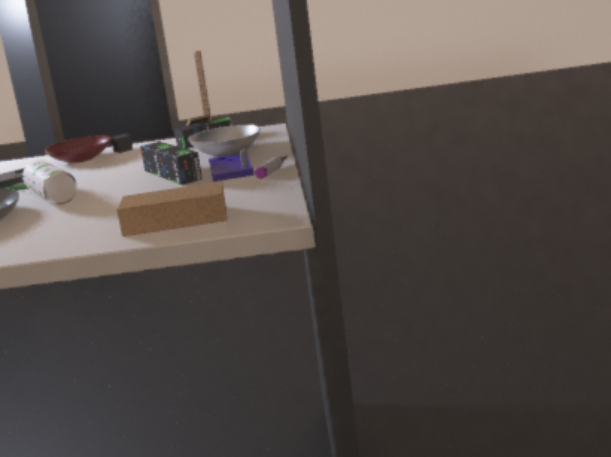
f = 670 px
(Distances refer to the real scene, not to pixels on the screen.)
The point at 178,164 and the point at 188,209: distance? roughly 8.1 in
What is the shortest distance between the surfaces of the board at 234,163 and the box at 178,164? roughly 0.6 in
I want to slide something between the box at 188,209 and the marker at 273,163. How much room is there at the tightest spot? roughly 4.9 in
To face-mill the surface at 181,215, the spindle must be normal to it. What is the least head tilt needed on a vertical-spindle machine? roughly 90°
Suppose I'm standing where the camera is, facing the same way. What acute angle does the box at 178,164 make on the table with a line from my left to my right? roughly 54°
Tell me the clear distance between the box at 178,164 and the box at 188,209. roughly 5.7 in
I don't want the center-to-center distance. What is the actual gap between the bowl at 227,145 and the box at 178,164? roughly 2.1 in
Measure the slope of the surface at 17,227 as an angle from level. roughly 0°
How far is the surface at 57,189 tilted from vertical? roughly 0°
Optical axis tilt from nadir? roughly 70°
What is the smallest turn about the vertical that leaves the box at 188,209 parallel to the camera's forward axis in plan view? roughly 85°
